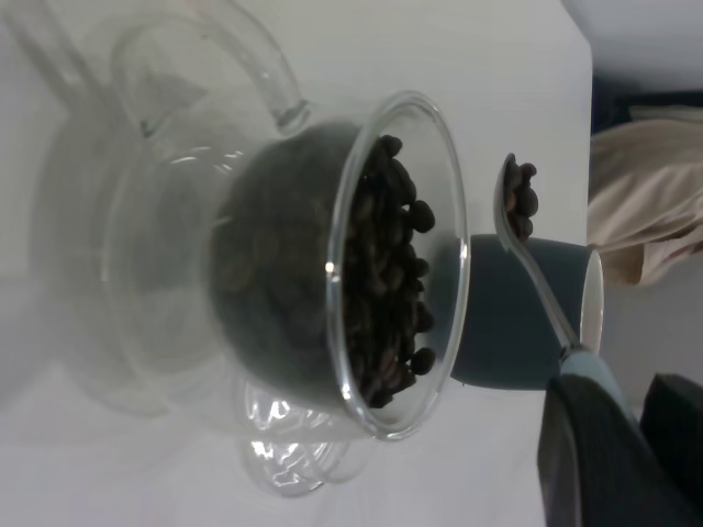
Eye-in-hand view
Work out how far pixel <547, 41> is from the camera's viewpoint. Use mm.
638 mm
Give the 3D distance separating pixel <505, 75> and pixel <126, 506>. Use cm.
43.1 cm
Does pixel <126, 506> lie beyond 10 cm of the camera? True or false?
True
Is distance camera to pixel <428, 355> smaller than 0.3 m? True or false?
True
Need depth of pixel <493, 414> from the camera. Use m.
0.552 m
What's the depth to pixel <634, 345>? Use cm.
162.3 cm
